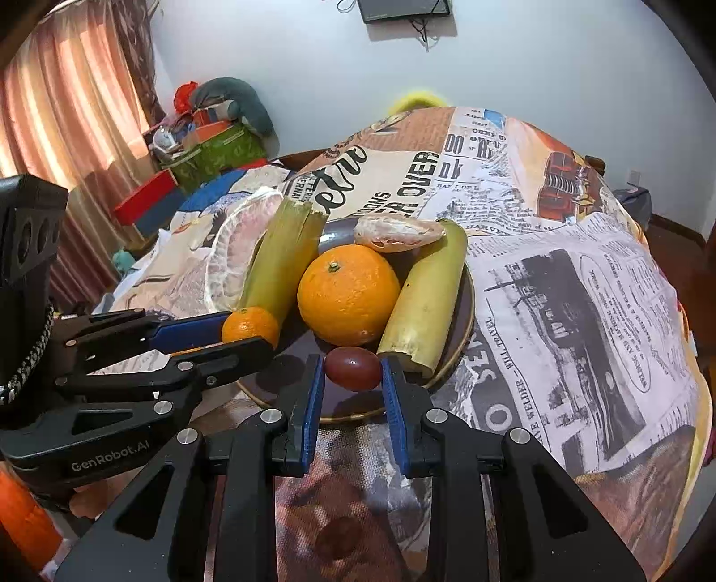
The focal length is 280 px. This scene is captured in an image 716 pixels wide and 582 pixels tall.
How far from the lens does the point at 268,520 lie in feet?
0.143

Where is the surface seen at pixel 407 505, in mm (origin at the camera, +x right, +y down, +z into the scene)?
(29, 105, 108)

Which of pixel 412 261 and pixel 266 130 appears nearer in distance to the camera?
pixel 412 261

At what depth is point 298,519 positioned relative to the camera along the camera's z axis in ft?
0.363

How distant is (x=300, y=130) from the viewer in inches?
55.01

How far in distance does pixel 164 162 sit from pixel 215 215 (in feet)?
5.113

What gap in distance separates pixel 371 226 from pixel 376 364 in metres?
0.088

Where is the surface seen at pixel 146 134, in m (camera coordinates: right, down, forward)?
(-1.356, -1.086, 1.224)

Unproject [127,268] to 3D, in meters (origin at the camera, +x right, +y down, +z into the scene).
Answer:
(-1.315, -0.167, 1.239)

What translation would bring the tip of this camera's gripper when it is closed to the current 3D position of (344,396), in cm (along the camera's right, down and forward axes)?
(-0.4, 2.2, 2.8)

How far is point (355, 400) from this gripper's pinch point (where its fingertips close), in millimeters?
31

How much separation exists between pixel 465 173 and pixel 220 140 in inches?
55.89

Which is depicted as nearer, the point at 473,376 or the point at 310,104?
the point at 473,376

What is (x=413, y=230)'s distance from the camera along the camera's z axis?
15.3cm

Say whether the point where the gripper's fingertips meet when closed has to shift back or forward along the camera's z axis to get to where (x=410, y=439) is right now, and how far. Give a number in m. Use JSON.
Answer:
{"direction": "back", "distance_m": 0.058}

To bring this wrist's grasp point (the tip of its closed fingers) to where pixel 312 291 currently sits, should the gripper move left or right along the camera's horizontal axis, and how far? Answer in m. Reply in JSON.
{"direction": "left", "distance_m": 0.024}

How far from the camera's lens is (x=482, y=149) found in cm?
39.1

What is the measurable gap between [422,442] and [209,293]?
190 mm

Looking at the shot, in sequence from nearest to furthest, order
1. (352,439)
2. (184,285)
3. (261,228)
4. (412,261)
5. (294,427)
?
(294,427) < (352,439) < (412,261) < (261,228) < (184,285)

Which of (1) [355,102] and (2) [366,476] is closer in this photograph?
(2) [366,476]

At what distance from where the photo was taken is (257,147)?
1.477 metres

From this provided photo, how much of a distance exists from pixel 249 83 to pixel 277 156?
1.794 feet

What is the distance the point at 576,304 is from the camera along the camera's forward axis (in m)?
0.160

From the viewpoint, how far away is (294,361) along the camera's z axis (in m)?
0.188

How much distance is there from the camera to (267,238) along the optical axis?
0.574 feet

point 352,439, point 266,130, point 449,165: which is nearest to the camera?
point 352,439

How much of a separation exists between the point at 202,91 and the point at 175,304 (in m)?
1.665
